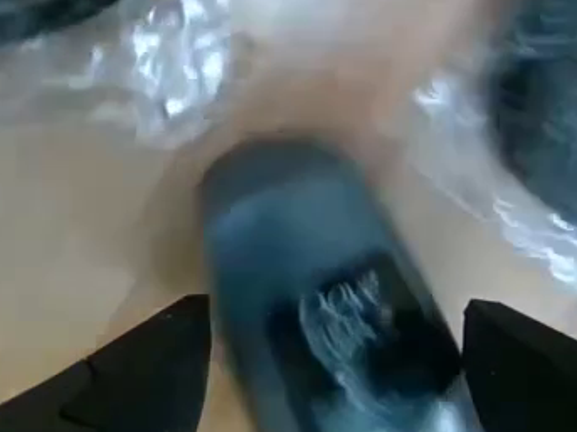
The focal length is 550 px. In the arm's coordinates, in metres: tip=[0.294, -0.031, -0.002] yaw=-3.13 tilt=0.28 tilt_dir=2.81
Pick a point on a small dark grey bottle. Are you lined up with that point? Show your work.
Small dark grey bottle: at (325, 357)
Where the gripper would land: (337, 315)
Gap right in the image ≈ -0.008 m
Gap up in the image ≈ 0.003 m
Image right, in the arm's axes = (cos(yaw), sin(yaw)) = (cos(-3.13), sin(-3.13)) = (-1.000, -0.012)
Image up, in the arm's axes = (-sin(yaw), cos(yaw)) = (0.012, -1.000)
Move = gap right × image right + gap up × image up = -0.008 × (-1.000, -0.012) + 0.003 × (0.012, -1.000) = (0.008, -0.003) m
Goal = tip + move = (0.294, -0.031) + (0.008, -0.003) = (0.302, -0.034) m
Length of the move = √(0.008² + (-0.003)²) = 0.009 m
Lined up (within 0.02 m)? 0.009 < 0.02, so yes
